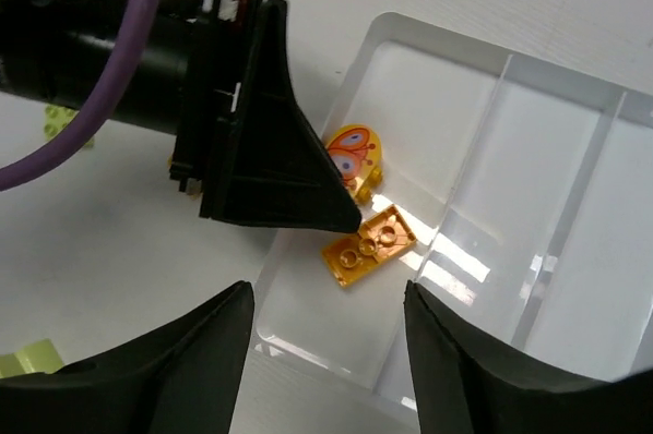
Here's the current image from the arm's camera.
Is the translucent orange lego at (383, 236) sitting left or right of the yellow-green lego at (58, 116) in the photo? Answer: right
in the photo, does the yellow-green lego at (58, 116) have to go down or up to get to the translucent orange lego at (383, 236)? Answer: down
